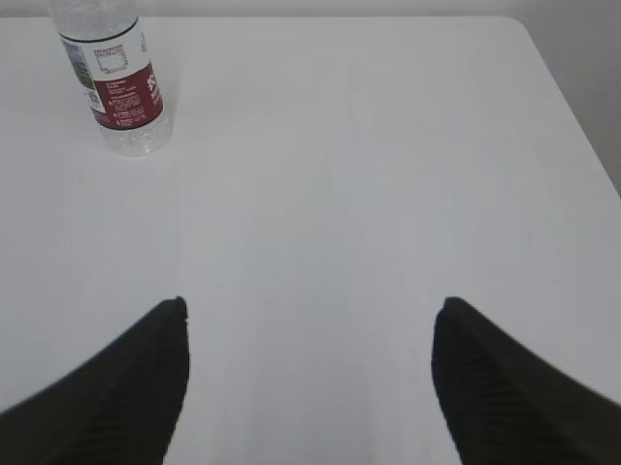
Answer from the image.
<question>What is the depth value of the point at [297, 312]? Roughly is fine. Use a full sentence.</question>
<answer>The camera is separated from the point at [297, 312] by 355 millimeters.</answer>
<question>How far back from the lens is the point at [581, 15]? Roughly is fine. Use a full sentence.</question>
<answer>The camera sees the point at [581, 15] at a depth of 642 millimeters.</answer>
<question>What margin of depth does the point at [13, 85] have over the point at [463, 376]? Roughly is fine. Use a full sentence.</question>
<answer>Relative to the point at [463, 376], the point at [13, 85] is further back by 429 millimeters.</answer>
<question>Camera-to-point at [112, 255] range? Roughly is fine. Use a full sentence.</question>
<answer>The estimated depth of the point at [112, 255] from the camera is 386 millimeters.</answer>
